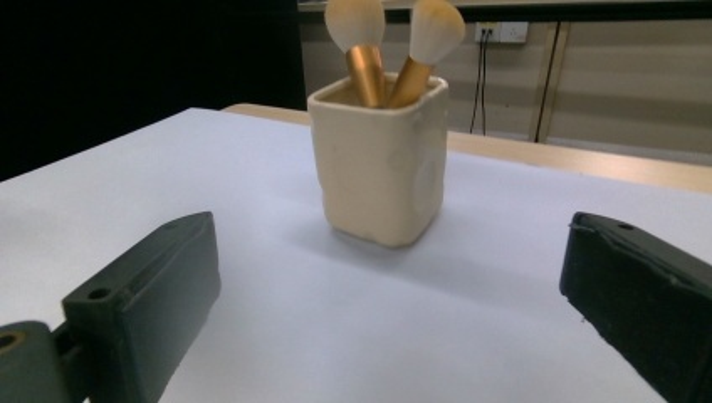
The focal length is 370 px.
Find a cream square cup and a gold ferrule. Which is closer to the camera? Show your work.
Cream square cup: pixel (378, 146), depth ~ 22.6 cm
Gold ferrule: pixel (365, 62), depth ~ 26.6 cm
Compare the depths: 22.6 < 26.6
Answer: cream square cup
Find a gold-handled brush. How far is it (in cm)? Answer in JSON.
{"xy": [355, 17], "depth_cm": 25.9}
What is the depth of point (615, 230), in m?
0.08
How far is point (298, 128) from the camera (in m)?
0.50
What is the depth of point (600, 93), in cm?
122.4
